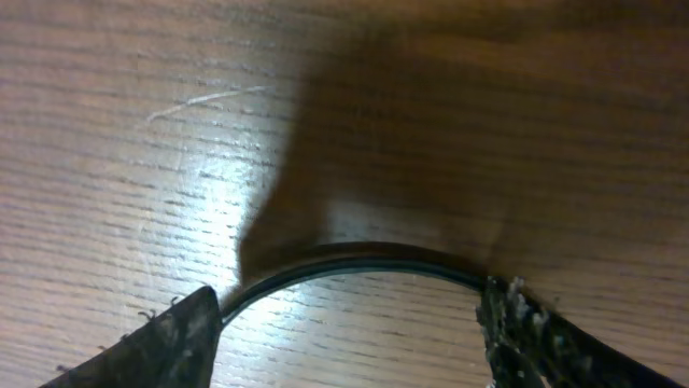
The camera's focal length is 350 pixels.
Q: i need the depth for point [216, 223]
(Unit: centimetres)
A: Roughly 10.1 centimetres.
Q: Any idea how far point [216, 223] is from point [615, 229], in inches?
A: That's roughly 4.2 inches.
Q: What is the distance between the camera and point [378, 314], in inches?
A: I'd estimate 4.2 inches.
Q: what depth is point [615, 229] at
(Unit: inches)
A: It's about 3.5 inches away.
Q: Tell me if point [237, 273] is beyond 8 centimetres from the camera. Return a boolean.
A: true
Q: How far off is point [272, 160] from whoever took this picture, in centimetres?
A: Looks like 9.2 centimetres.
